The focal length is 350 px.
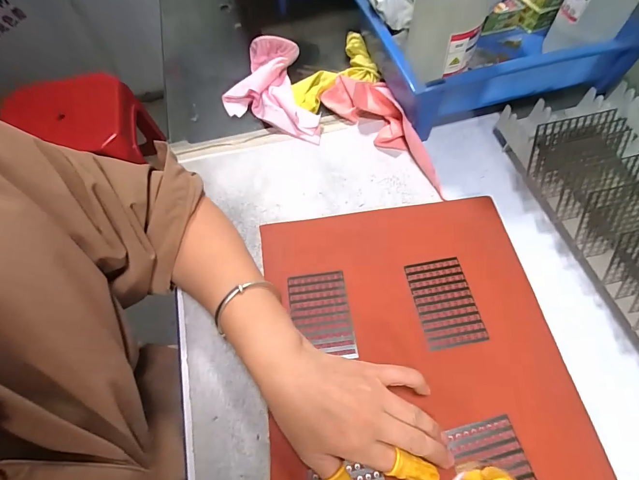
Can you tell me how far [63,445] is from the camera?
173 mm

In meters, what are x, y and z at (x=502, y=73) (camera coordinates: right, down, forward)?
(0.200, -0.181, 0.380)

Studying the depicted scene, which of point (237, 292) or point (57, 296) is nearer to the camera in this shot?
point (57, 296)

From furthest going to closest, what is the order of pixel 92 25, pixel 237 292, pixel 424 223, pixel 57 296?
pixel 92 25
pixel 424 223
pixel 237 292
pixel 57 296

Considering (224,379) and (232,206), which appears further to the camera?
(232,206)

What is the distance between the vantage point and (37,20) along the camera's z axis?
4.539ft

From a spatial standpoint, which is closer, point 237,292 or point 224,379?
point 237,292

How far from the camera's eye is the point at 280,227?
38.7 centimetres

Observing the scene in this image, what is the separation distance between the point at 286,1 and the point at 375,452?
66.3cm

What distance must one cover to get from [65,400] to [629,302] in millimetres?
415

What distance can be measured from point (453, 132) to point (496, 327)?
0.842ft

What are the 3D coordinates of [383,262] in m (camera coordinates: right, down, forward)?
(0.065, 0.022, 0.355)

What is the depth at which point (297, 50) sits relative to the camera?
0.497 meters

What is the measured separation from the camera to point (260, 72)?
1.586 ft

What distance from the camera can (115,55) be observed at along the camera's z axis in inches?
61.71

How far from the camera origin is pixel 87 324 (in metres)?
0.205

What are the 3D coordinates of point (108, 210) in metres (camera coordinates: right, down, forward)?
(-0.153, -0.022, 0.252)

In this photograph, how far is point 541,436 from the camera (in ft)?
0.939

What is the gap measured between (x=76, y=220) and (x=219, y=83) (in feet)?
5.660

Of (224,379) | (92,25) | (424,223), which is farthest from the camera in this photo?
(92,25)

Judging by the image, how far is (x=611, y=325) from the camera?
32.7 centimetres

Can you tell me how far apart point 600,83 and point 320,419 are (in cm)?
51.9

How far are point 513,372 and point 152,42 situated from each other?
184.9cm
